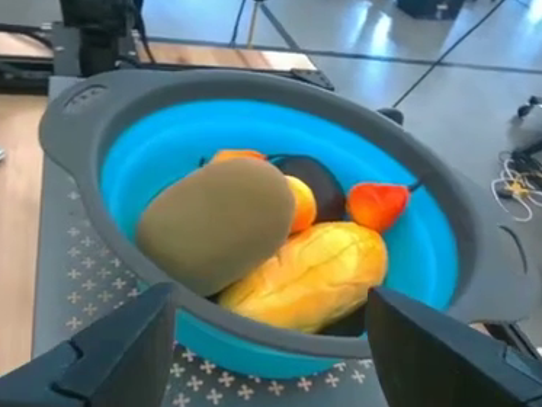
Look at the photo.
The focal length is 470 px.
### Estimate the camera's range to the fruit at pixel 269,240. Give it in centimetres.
Estimated at 19.5cm.

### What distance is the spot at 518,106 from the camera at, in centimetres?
Roughly 326.9cm.

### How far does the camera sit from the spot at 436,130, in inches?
108.5in from the camera.

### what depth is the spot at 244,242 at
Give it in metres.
Close to 0.189m.

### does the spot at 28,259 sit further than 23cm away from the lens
Yes

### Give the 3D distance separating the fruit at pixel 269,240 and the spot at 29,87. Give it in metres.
Roughly 0.567m.

